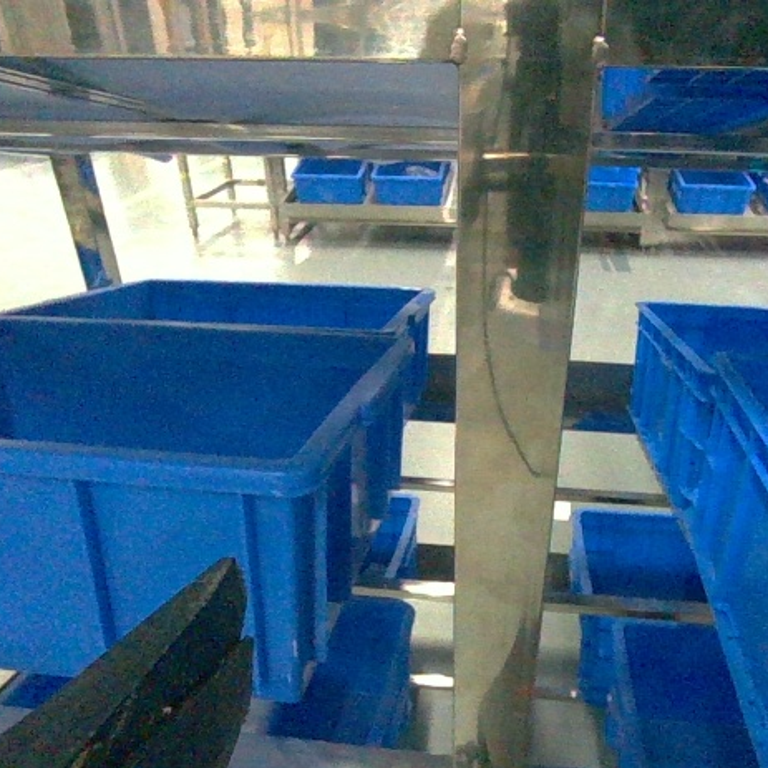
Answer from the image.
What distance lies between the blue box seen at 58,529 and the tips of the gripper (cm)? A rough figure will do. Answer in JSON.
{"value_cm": 39}
